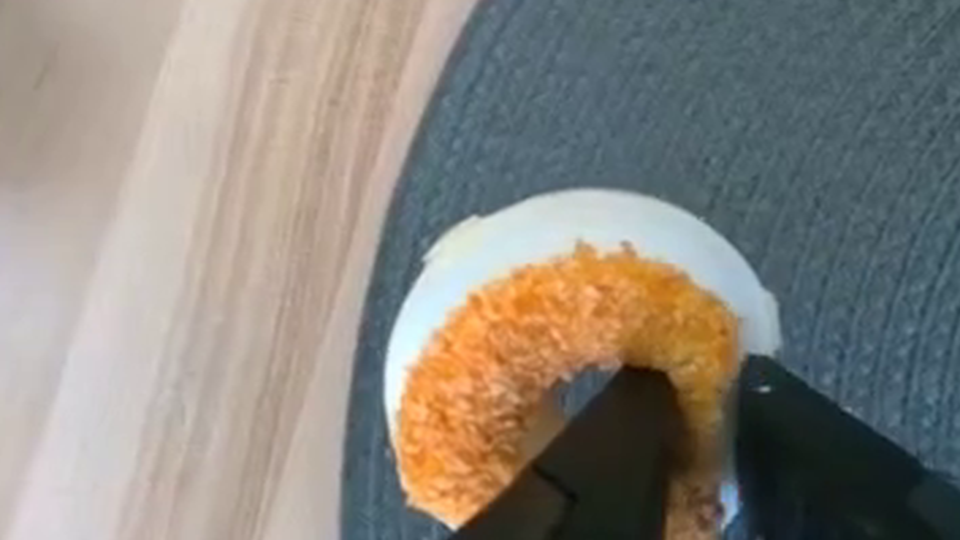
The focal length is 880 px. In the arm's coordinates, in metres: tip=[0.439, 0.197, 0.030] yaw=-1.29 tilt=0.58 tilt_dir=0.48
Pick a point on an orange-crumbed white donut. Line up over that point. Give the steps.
Orange-crumbed white donut: pixel (557, 373)
Going straight down, the gripper lands at: (695, 423)
Offset right in the picture: about -0.014 m
Offset up in the picture: about 0.005 m
Picture right, in the arm's axes = (cos(yaw), sin(yaw)) = (cos(-1.29), sin(-1.29)) = (0.277, -0.961)
Picture up, in the arm's axes = (-sin(yaw), cos(yaw)) = (0.961, 0.277)
Move = offset right * picture right + offset up * picture up = -0.014 * (0.277, -0.961) + 0.005 * (0.961, 0.277) = (0.001, 0.015) m
New position = tip + move = (0.439, 0.197) + (0.001, 0.015) = (0.440, 0.212) m
Length of the move = sqrt(0.001^2 + 0.015^2) = 0.015 m
Lined up before moving (within 0.02 m)? 0.015 < 0.02, so yes
